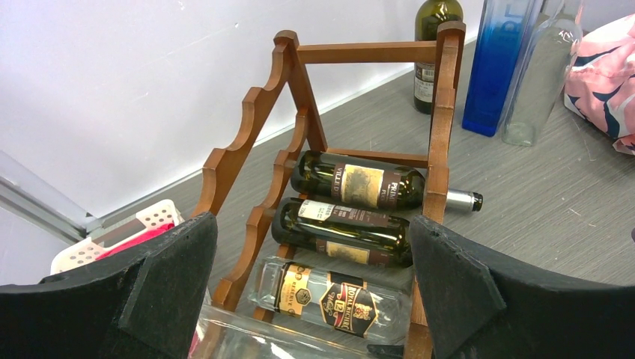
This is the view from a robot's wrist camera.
In this photo, with respect to the pink shark-print cloth at (600, 81), does the wine rack at (442, 51) appear left or right? left
Imagine someone sliding the pink shark-print cloth at (600, 81) over to the whisky label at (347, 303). Right or left, in the image? left
Taking the pink shark-print cloth at (600, 81) as reference, does the wine bottle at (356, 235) lie to the right or left of it in the picture? left
